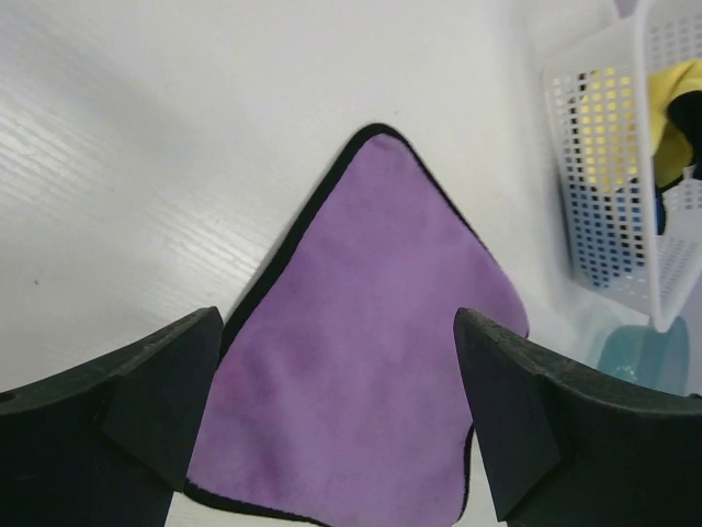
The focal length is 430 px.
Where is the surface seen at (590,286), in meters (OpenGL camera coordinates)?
(0.289, -0.020, -0.521)

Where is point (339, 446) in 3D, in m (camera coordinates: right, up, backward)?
(-0.011, -0.130, -0.316)

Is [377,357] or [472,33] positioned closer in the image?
[377,357]

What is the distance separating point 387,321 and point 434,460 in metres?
0.157

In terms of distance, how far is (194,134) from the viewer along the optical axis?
0.748 ft

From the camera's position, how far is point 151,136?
21.5 centimetres

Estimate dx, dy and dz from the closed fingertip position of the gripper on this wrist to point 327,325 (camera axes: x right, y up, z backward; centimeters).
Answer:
(-1.3, -2.2, -14.7)

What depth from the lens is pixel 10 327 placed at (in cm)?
18.6

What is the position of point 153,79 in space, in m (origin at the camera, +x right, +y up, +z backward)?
(-0.100, 0.095, -0.212)

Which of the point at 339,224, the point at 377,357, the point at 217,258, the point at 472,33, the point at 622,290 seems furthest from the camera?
the point at 622,290

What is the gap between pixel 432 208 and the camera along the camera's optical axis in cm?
35.6

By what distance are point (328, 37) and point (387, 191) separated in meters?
0.110

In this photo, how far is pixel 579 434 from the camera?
2.76 inches

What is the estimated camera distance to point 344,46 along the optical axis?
28.4cm

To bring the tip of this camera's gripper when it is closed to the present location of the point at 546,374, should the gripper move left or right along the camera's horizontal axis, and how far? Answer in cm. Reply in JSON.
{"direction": "right", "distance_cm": 4.5}

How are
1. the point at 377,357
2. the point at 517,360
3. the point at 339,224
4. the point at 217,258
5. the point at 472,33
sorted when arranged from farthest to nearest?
the point at 472,33
the point at 377,357
the point at 339,224
the point at 217,258
the point at 517,360

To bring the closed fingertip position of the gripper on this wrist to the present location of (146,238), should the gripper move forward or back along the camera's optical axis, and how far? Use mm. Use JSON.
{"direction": "forward", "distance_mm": 68}

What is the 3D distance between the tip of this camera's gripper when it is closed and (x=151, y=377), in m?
0.065

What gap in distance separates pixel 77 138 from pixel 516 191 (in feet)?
1.251

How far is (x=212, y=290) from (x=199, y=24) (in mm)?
142

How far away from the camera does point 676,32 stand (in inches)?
20.12

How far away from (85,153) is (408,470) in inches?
13.18

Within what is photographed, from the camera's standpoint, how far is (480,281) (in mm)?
412

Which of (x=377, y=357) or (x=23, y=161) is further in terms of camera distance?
(x=377, y=357)

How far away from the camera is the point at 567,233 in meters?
0.524

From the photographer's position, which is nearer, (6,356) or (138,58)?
(6,356)

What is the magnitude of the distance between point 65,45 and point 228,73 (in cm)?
7.6
